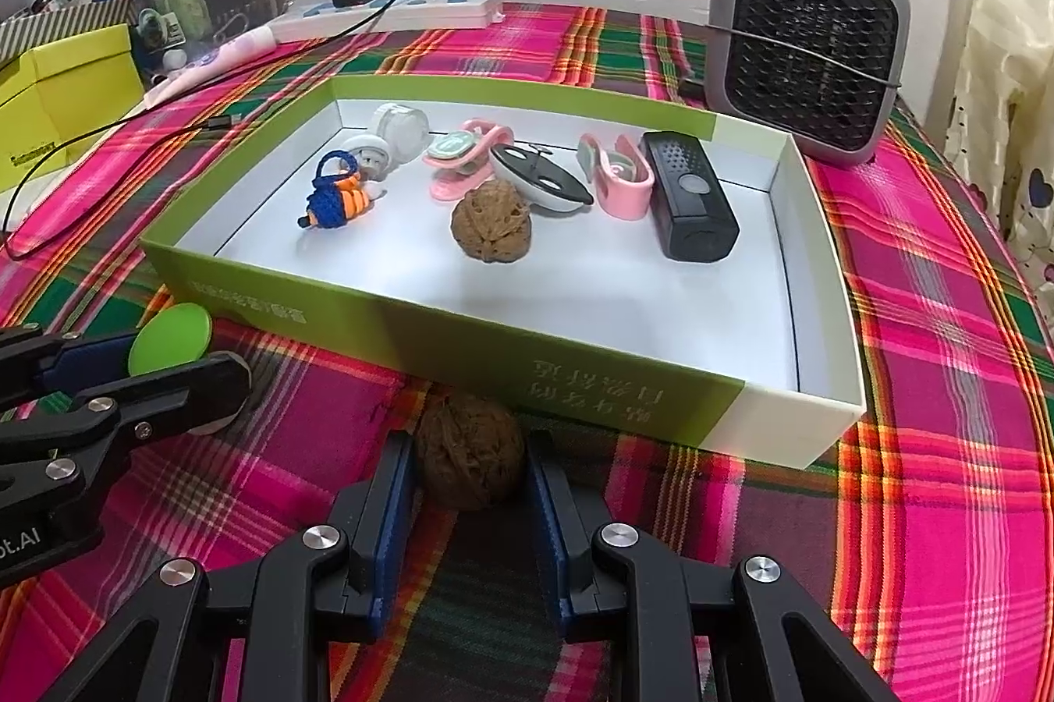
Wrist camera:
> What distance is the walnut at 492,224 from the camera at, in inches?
Around 6.2 inches.
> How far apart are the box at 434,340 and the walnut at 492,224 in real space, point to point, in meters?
About 0.052 meters, straight-line.
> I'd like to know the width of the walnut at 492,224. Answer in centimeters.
2.7 centimeters wide.
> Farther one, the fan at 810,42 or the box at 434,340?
The fan is the farther one.
